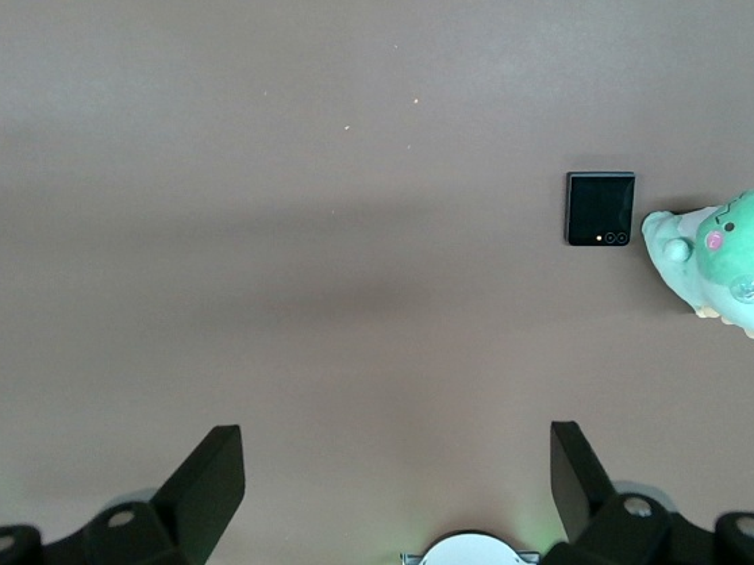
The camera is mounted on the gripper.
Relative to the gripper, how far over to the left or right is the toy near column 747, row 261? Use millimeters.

right: 275

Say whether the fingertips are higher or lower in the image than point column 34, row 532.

higher

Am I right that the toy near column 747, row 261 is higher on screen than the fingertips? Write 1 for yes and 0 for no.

1

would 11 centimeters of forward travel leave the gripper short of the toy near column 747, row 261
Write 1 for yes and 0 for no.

1

